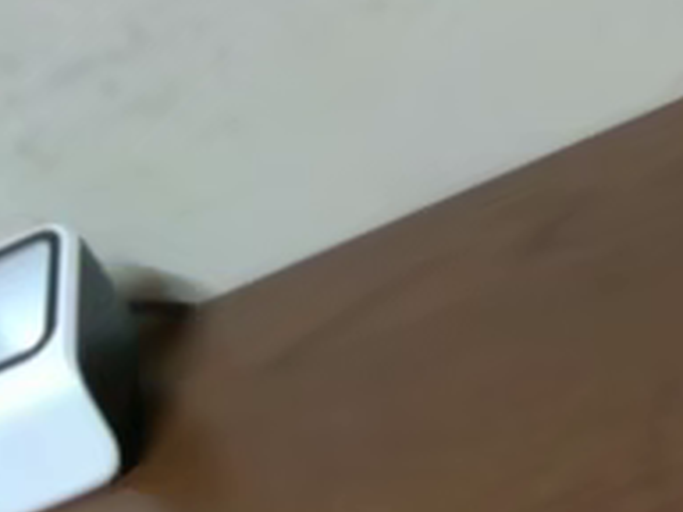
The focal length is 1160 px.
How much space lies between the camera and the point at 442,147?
603mm

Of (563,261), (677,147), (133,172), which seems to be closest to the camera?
(563,261)

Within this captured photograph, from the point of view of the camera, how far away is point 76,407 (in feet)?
1.641

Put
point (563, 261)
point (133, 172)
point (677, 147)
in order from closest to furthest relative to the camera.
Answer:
point (563, 261) → point (677, 147) → point (133, 172)

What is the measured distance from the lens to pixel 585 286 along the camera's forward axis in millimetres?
473

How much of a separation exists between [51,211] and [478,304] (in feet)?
0.829

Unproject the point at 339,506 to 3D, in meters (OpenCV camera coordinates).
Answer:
(0.000, 0.093, 0.427)

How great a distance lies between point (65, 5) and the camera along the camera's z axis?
582mm

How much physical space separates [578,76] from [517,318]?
163 mm

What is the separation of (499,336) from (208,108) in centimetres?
21.3

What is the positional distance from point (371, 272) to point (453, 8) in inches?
5.30

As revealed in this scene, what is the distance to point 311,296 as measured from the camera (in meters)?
0.587

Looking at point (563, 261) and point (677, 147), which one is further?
point (677, 147)

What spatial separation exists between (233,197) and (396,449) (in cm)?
22.6

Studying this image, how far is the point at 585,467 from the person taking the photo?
0.377 metres

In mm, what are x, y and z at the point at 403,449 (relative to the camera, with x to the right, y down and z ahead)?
(25, 74, 435)

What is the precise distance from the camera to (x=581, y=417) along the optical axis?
40.0cm

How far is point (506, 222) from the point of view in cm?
55.5

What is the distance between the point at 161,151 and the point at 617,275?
0.848ft

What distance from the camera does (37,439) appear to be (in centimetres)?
50.7

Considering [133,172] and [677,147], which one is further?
[133,172]

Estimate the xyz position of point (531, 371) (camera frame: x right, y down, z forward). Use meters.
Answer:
(0.074, 0.045, 0.439)
